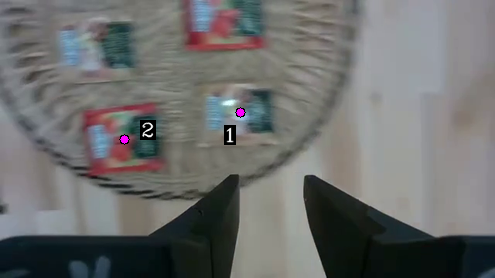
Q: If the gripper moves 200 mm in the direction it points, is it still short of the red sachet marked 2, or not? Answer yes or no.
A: no
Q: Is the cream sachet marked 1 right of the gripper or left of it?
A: left
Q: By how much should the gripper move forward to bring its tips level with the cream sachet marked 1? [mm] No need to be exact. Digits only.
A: 145
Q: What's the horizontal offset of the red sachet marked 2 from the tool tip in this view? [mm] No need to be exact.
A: left 135
